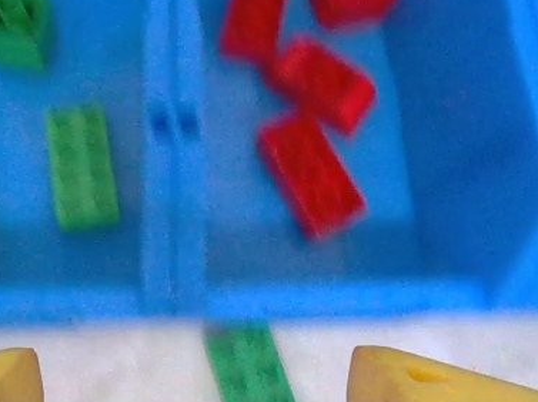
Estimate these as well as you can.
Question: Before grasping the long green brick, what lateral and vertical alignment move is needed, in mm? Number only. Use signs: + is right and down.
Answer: +32, +140

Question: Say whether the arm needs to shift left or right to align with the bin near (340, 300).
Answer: right

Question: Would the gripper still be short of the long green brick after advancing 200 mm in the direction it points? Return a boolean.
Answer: False

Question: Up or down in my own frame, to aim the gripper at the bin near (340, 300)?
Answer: down

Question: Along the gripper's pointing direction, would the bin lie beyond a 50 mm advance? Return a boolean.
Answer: True

